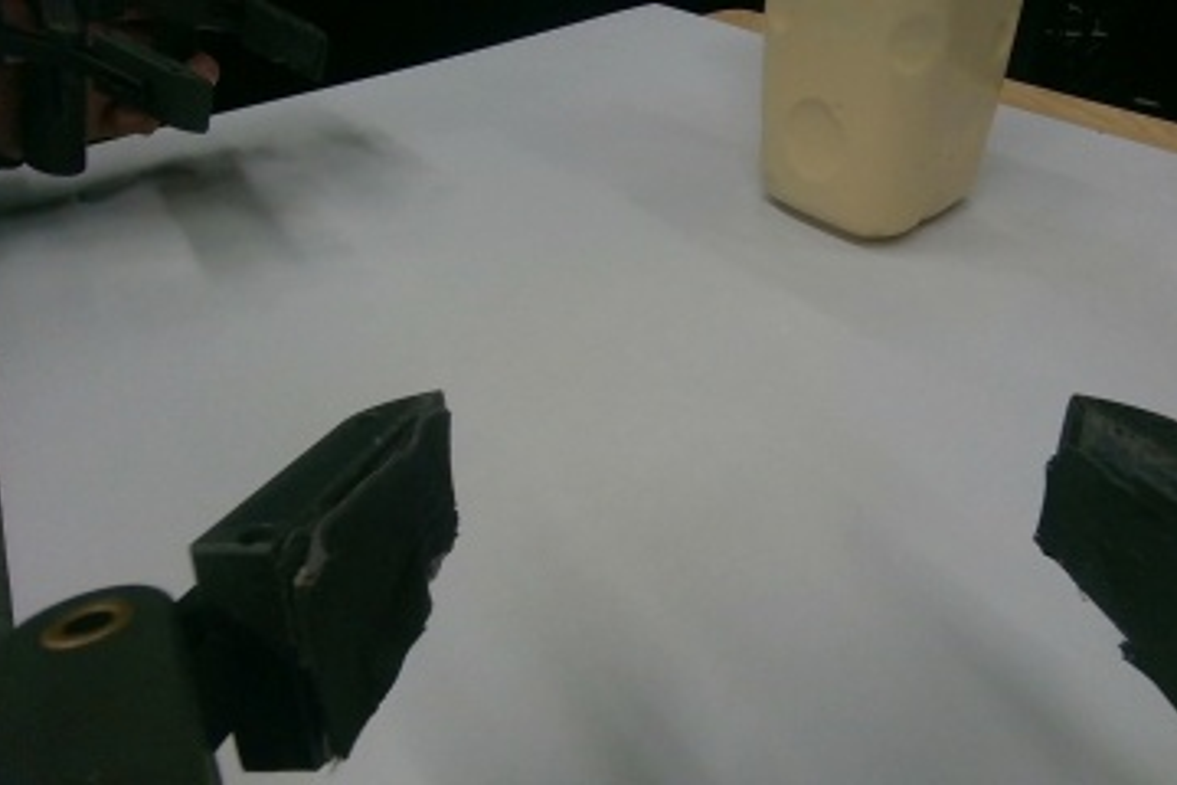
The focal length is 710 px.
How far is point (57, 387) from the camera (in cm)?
26.3
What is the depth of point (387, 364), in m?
0.26
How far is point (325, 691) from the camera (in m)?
0.07
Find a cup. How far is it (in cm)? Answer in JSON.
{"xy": [890, 109], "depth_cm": 26.7}
